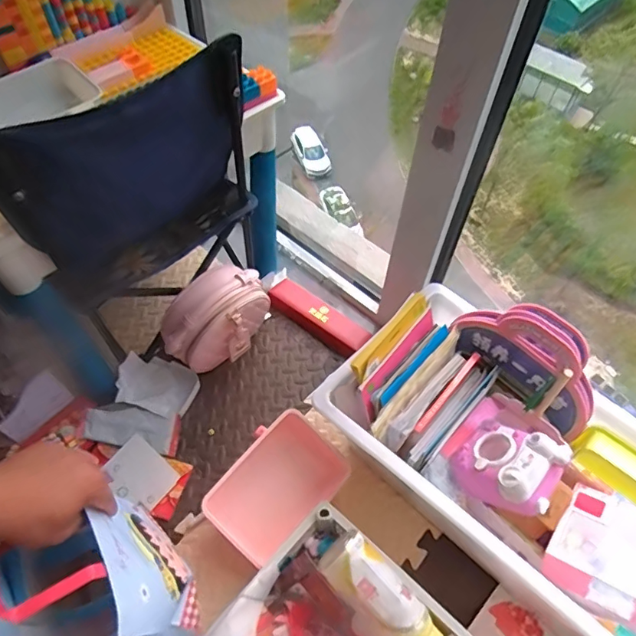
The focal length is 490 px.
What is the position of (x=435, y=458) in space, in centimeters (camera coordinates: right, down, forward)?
(16.3, 19.5, 68.4)

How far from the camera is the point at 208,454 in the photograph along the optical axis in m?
0.805

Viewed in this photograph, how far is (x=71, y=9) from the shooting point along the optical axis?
2.359 ft

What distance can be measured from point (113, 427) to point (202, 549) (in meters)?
0.242

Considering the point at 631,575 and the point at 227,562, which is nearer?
the point at 631,575

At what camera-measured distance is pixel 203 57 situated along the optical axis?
1.735 feet

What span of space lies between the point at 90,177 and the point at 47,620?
0.487 m

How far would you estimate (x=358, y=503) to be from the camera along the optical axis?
2.542 ft

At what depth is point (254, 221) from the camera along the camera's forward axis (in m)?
0.865

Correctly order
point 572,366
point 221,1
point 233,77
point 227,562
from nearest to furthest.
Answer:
point 233,77 < point 572,366 < point 227,562 < point 221,1

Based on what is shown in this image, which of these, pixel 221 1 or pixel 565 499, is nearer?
pixel 565 499

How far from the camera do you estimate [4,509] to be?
0.427 metres

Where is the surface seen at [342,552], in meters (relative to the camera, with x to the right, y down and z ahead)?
(0.030, 0.286, 0.602)

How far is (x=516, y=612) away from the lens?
0.689 meters

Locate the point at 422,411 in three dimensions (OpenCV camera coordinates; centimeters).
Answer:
(14.5, 13.0, 68.5)

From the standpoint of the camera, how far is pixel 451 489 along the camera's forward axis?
665mm

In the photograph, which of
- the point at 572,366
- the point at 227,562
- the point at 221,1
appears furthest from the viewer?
the point at 221,1

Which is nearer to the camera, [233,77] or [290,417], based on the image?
[233,77]

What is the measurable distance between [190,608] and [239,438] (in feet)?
0.830

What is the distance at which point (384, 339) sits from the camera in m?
0.683

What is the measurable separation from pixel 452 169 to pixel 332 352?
0.411 meters

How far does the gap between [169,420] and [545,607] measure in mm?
617

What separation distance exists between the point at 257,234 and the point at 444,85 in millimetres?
431
